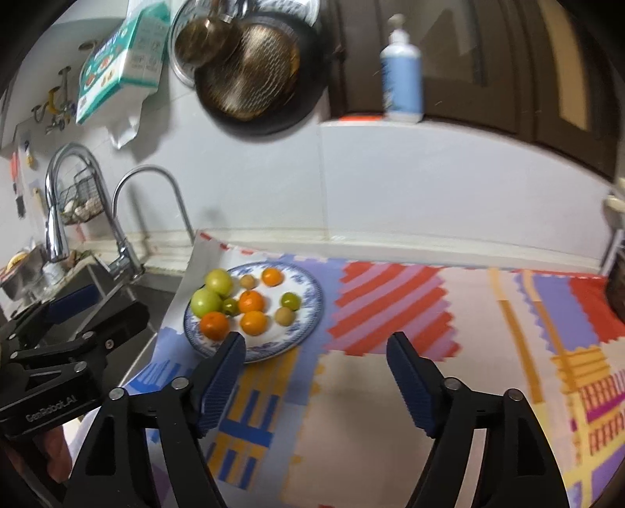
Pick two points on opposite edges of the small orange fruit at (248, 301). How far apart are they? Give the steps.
Actual size ~ 3.7 cm
Edges: (238, 301), (264, 301)
Size in the image = 264 - 238 = 26 px
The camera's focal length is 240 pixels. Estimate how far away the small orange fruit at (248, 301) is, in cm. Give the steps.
Distance from the camera = focal length * actual size / size in the image = 240 * 3.7 / 26 = 34.2 cm
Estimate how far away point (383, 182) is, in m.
0.351
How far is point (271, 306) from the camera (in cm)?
36.0
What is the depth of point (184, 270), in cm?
48.0
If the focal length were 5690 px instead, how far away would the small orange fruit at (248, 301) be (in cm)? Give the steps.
Distance from the camera = focal length * actual size / size in the image = 5690 * 3.7 / 26 = 809.7 cm
